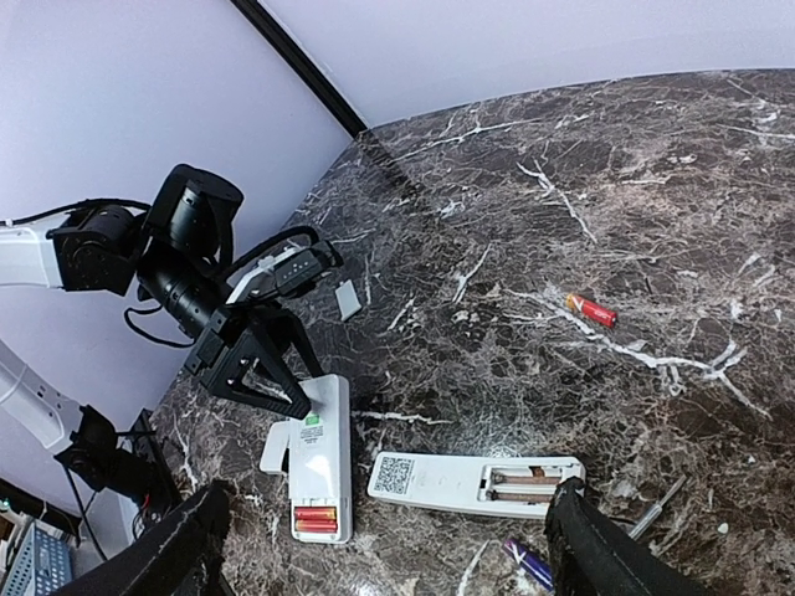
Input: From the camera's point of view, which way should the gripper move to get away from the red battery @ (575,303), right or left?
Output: left
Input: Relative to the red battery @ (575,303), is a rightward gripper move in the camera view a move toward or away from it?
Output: toward
